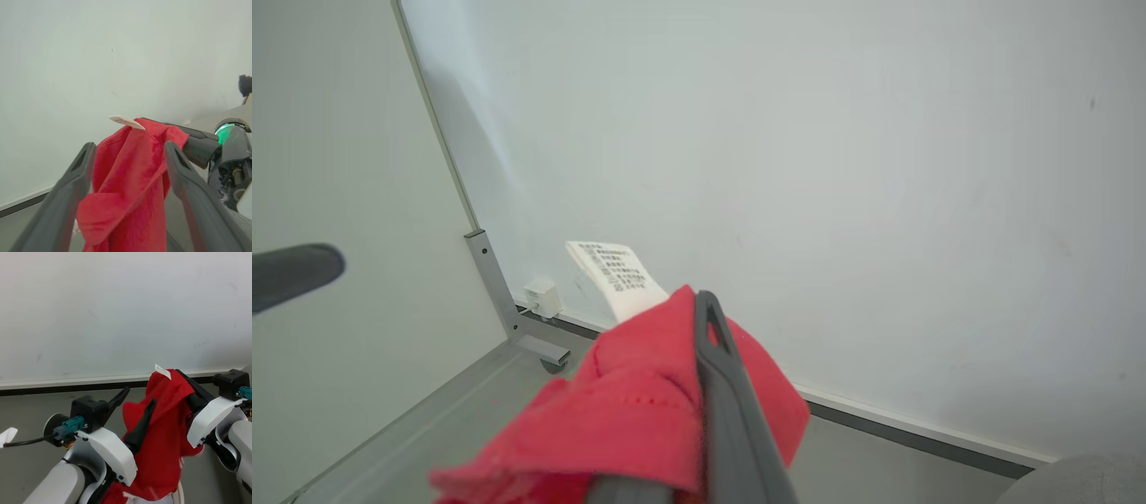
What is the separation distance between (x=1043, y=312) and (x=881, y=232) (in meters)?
0.237

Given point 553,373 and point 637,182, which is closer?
point 637,182

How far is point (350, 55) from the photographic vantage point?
523mm

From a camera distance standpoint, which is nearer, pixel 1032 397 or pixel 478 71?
pixel 1032 397

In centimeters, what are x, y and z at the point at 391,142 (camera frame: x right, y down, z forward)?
(-56.8, -25.7, 60.3)

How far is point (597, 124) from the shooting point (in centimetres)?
63.9

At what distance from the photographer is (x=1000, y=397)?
20.47 inches

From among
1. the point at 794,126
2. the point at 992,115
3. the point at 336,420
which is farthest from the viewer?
the point at 336,420

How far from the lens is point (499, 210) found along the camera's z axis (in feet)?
3.037

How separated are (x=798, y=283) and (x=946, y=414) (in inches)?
13.70

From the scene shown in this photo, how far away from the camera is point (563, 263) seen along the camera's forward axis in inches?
34.98

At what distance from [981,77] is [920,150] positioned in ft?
0.309

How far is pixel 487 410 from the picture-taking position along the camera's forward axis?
0.812m

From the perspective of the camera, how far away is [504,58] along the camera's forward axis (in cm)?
66.7

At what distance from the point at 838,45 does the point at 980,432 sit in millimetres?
661

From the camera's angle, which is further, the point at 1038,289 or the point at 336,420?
the point at 336,420

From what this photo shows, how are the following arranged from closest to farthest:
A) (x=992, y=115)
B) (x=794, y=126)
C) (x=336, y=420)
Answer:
(x=992, y=115)
(x=794, y=126)
(x=336, y=420)

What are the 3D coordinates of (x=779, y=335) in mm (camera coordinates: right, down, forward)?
(163, 110, 675)

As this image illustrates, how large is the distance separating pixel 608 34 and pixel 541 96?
211 mm

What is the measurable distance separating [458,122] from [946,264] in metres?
1.086

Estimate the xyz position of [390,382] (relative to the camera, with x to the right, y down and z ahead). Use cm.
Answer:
(-63.2, 20.8, 67.3)

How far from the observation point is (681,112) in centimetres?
55.2

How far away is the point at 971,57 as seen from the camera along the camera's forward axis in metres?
0.357
